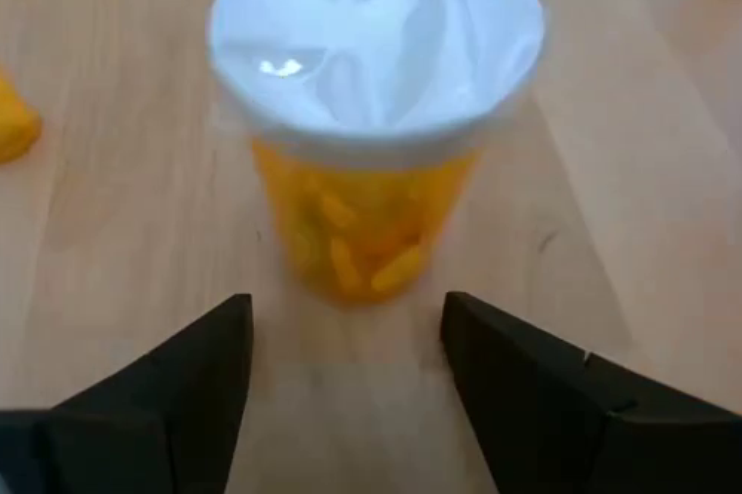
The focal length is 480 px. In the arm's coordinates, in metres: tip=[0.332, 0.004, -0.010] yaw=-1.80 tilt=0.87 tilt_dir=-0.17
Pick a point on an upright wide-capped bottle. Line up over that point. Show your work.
Upright wide-capped bottle: at (371, 123)
Going straight down, the gripper lands at: (348, 311)
Gap right in the image ≈ 0.002 m
Gap up in the image ≈ 0.004 m
Image right, in the arm's axes = (cos(yaw), sin(yaw)) = (cos(-1.80), sin(-1.80)) = (-0.227, -0.974)
Image up, in the arm's axes = (-sin(yaw), cos(yaw)) = (0.974, -0.227)
Move = gap right · image right + gap up · image up = 0.002 · (-0.227, -0.974) + 0.004 · (0.974, -0.227) = (0.003, -0.003) m
Goal = tip + move = (0.332, 0.004) + (0.003, -0.003) = (0.335, 0.001) m
Distance to move = √(0.003² + (-0.003)²) = 0.004 m
Lined up to begin with (within 0.02 m)? 0.004 < 0.02, so yes
